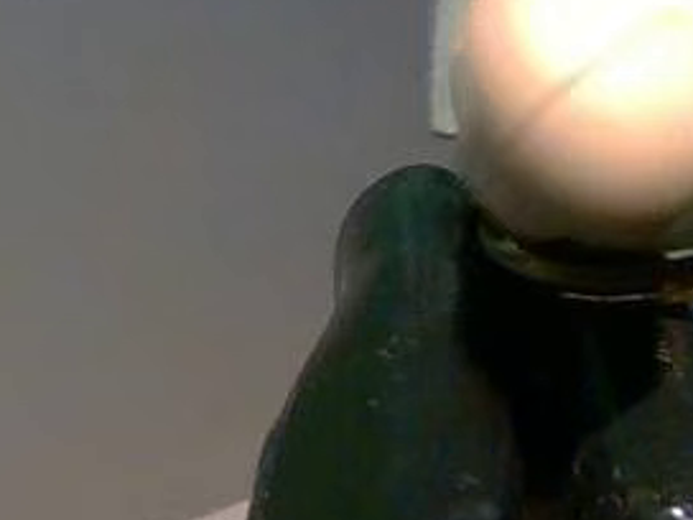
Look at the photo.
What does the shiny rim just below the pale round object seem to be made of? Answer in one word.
Metal
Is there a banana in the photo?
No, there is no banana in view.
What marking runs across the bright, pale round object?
a thin dark line
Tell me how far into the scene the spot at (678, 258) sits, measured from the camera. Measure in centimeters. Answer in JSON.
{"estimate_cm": 6.6}
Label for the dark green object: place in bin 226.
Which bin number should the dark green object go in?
The dark green object should go in bin 226.
